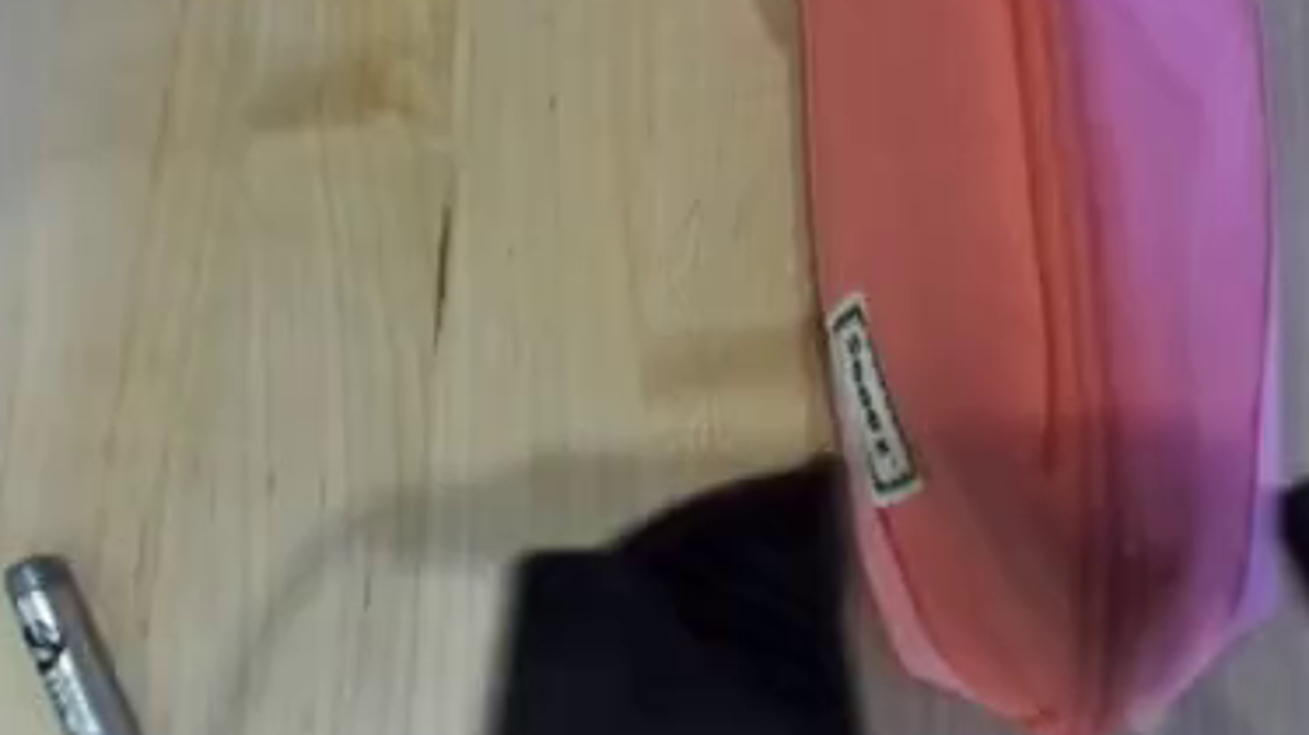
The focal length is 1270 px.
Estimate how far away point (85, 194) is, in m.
0.286
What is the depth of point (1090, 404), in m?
0.179
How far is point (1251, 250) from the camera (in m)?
0.219
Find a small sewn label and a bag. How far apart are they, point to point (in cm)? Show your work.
Small sewn label: pixel (862, 390), depth ≈ 22.6 cm
Bag: pixel (1034, 29), depth ≈ 18.9 cm
Difference in the image plane ≈ 5.7 cm
Depth difference = 22.6 - 18.9 = 3.7 cm
Total distance = √(difference in the image plane² + depth difference²) = √(5.7² + 3.7²) = 6.8 cm
